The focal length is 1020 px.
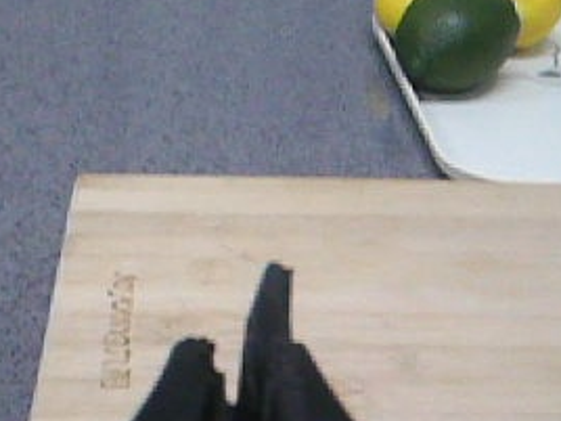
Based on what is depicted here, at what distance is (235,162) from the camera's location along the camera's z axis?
1.762 feet

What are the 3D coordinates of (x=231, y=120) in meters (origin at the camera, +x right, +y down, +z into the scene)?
(-0.028, -0.051, 0.581)

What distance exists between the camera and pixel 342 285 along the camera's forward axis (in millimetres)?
412

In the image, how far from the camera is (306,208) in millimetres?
463

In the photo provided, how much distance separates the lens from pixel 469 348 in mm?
381

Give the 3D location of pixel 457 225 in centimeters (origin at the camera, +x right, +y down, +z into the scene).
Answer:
(7.9, 0.6, 45.9)

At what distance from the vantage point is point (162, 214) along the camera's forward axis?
451mm

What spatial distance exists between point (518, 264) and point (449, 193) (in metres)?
0.061

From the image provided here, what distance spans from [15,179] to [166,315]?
0.159 metres

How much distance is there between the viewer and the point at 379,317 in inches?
15.51

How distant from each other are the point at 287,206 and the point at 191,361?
0.347m

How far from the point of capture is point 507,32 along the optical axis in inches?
23.71

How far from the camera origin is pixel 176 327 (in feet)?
1.247

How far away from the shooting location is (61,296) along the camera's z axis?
392 mm

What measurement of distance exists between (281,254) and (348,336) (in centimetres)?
6.0

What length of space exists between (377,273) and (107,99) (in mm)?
242

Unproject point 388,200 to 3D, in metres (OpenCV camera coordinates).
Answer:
(0.050, -0.005, 0.476)
